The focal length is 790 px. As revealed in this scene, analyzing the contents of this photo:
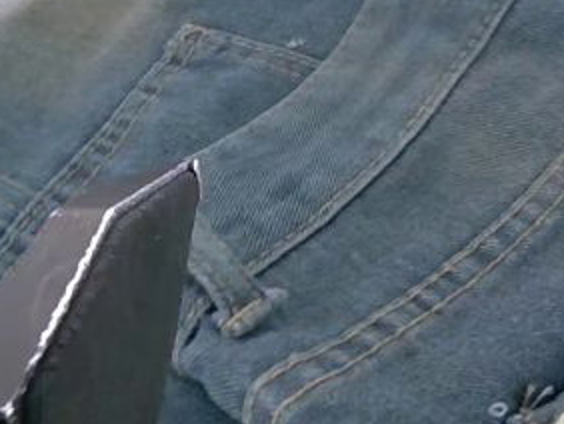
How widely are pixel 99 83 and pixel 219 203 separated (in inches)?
2.65

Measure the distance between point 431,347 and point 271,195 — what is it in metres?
0.06

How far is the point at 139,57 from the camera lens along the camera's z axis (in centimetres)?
26.1

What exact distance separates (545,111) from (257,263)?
0.304ft

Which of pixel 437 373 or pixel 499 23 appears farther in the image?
pixel 499 23

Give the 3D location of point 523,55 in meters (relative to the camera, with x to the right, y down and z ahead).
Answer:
(0.074, -0.048, 0.233)

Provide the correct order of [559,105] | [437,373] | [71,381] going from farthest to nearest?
[559,105]
[437,373]
[71,381]

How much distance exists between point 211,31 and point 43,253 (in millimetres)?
199

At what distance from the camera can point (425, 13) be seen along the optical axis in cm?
25.0

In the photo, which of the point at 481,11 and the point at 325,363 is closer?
the point at 325,363

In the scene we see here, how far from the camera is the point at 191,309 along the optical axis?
19.7cm

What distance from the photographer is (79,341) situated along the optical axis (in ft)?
0.23

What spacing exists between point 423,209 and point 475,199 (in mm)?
14

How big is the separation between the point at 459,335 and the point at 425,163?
55 millimetres

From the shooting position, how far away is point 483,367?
0.565ft

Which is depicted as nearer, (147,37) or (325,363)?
(325,363)

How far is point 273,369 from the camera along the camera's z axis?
0.594 feet

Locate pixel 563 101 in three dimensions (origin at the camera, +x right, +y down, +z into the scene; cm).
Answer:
(8.2, -3.2, 21.9)

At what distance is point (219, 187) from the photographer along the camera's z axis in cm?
22.0

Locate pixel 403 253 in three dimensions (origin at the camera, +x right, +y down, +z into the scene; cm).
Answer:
(3.1, 1.0, 19.9)

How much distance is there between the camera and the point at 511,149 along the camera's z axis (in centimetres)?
21.3

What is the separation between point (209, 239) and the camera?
20.9 cm

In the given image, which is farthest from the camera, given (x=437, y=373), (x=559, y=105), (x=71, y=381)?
(x=559, y=105)
